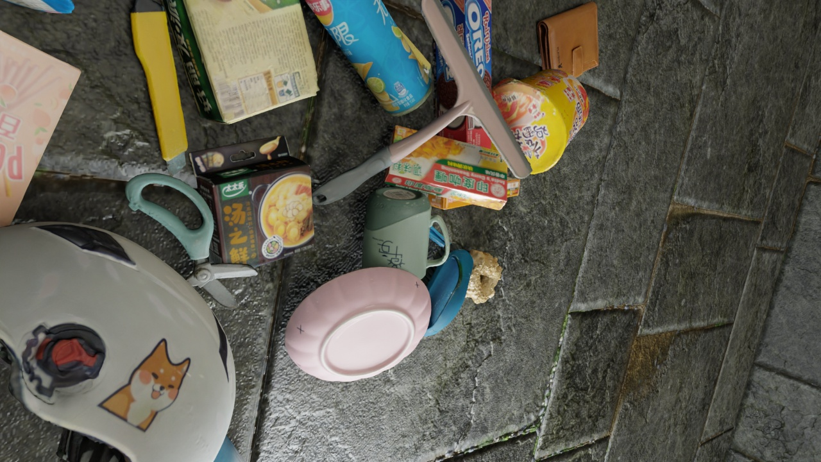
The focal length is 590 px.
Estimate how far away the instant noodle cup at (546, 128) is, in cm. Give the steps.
Opposite edges: (505, 79), (550, 169)
Real size ~ 14.8 cm
Apparent size = sqrt((550 - 505)**2 + (169 - 79)**2) = 101 px
Distance from the camera = focal length * real size / apparent size = 590 * 14.8 / 101 = 86.5 cm
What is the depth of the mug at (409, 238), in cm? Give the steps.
Opposite edges: (417, 191), (417, 277)
Real size ~ 11.1 cm
Apparent size = 277 - 191 = 86 px
Distance from the camera = focal length * real size / apparent size = 590 * 11.1 / 86 = 76.2 cm
